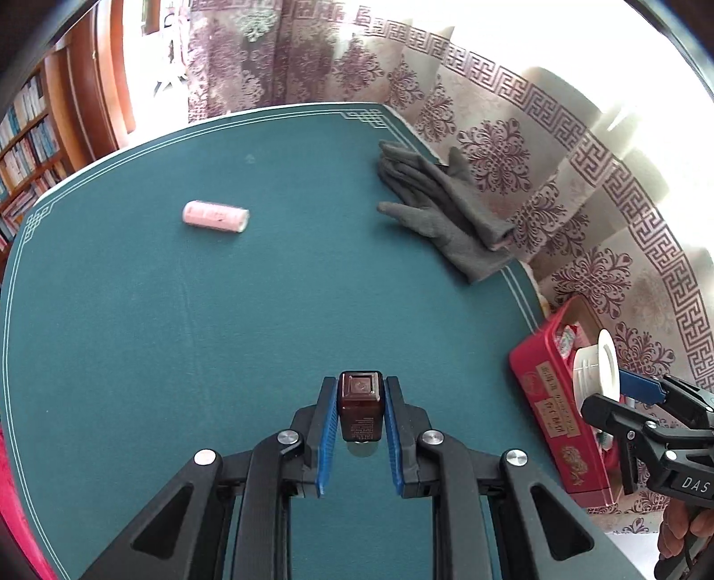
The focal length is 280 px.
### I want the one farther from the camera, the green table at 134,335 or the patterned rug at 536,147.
patterned rug

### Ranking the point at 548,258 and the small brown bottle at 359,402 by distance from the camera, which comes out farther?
point at 548,258

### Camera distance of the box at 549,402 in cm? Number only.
23.0

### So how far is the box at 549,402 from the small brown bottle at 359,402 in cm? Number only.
24.3

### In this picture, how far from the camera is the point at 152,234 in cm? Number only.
23.6

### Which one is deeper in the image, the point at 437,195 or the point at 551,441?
point at 437,195

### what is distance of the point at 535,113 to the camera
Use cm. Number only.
24.8

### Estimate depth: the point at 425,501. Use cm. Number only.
20.0

